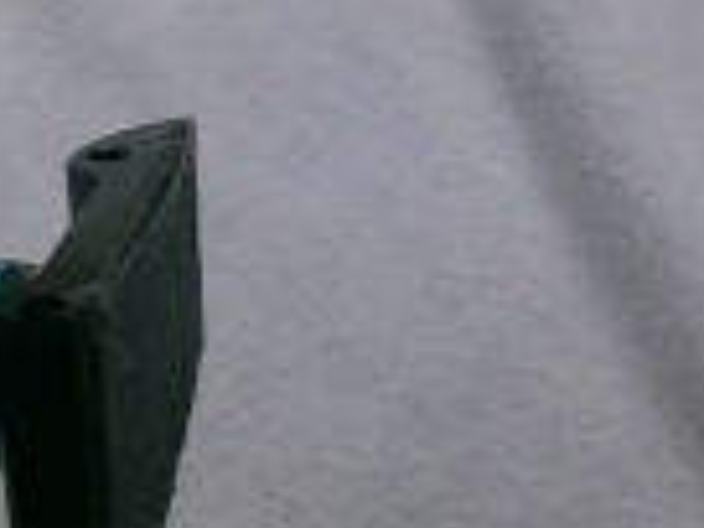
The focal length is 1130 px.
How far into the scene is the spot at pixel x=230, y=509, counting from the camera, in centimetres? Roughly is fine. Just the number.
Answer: 15
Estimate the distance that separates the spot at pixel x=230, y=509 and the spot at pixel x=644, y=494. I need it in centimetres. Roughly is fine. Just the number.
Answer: 6
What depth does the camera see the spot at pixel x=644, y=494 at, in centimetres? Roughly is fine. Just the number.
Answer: 15
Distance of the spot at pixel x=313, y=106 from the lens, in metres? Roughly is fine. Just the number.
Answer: 0.19
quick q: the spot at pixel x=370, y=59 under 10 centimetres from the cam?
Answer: No
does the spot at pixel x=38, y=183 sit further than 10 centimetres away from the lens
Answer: Yes
